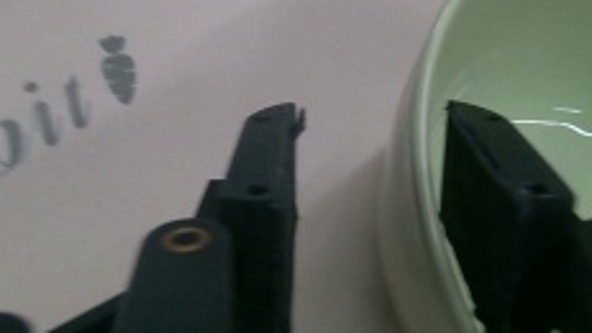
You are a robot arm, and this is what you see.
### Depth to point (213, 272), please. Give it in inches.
Roughly 2.6 in.

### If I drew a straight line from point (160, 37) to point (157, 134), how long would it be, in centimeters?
2.9 cm or so.

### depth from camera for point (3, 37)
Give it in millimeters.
Maybe 140 mm.

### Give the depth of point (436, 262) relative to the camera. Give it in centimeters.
Point (436, 262) sits about 7.2 cm away.

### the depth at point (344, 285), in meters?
0.139 m.

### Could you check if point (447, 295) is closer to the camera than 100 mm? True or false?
True.

